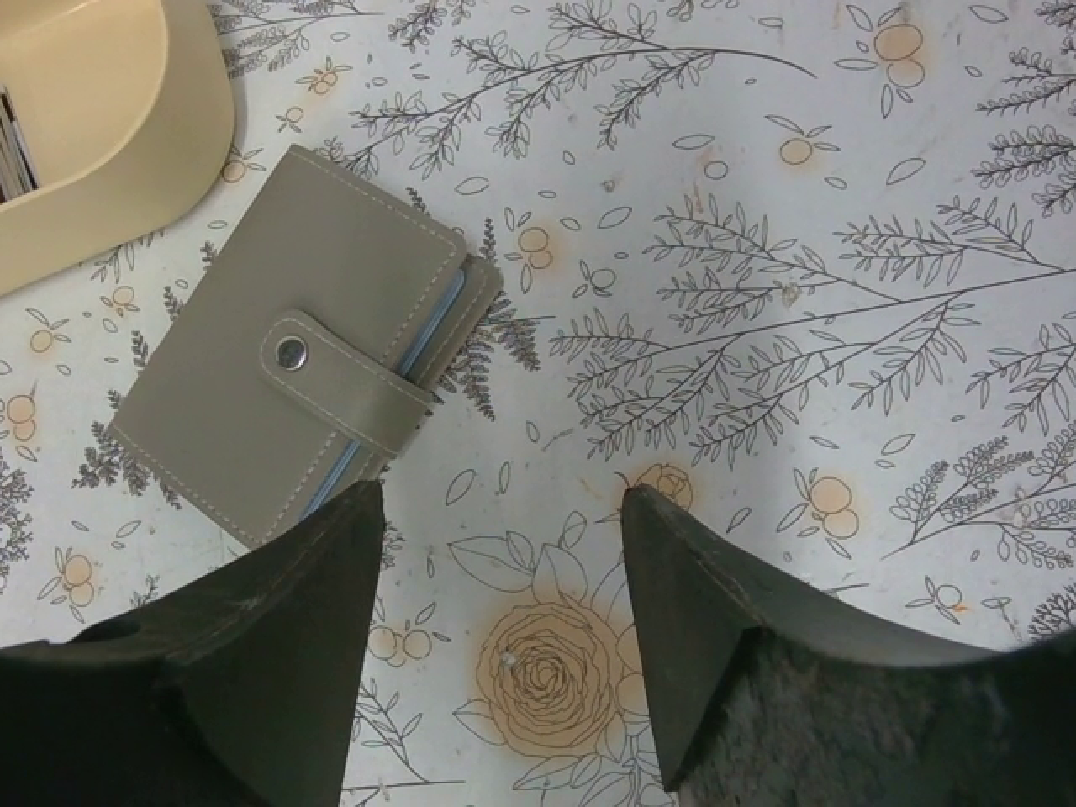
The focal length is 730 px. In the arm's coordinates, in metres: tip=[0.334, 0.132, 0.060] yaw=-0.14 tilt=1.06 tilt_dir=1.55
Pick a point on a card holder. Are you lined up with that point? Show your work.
Card holder: pixel (273, 385)
Going straight down, the gripper lands at: (545, 511)
Error right in the picture ≈ -0.073 m
Error up in the picture ≈ 0.034 m
Picture right, in the arm's axes = (cos(yaw), sin(yaw)) = (cos(-0.14), sin(-0.14)) = (0.990, -0.140)
Picture up, in the arm's axes = (-sin(yaw), cos(yaw)) = (0.140, 0.990)
Move = error right × picture right + error up × picture up = -0.073 × (0.990, -0.140) + 0.034 × (0.140, 0.990) = (-0.068, 0.044) m
Target = tip + move = (0.334, 0.132) + (-0.068, 0.044) = (0.266, 0.176) m
Length of the move = √((-0.068)² + 0.044²) = 0.081 m
Lined up (within 0.02 m)? 0.081 ≥ 0.02, so no
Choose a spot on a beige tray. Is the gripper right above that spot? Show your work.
Beige tray: pixel (108, 68)
Going straight down, the gripper lands at: (545, 511)
Error right in the picture ≈ -0.152 m
Error up in the picture ≈ 0.154 m
Picture right, in the arm's axes = (cos(yaw), sin(yaw)) = (cos(-0.14), sin(-0.14)) = (0.990, -0.140)
Picture up, in the arm's axes = (-sin(yaw), cos(yaw)) = (0.140, 0.990)
Move = error right × picture right + error up × picture up = -0.152 × (0.990, -0.140) + 0.154 × (0.140, 0.990) = (-0.129, 0.174) m
Target = tip + move = (0.334, 0.132) + (-0.129, 0.174) = (0.205, 0.306) m
Length of the move = √((-0.129)² + 0.174²) = 0.217 m
Lined up (within 0.02 m)? 0.217 ≥ 0.02, so no
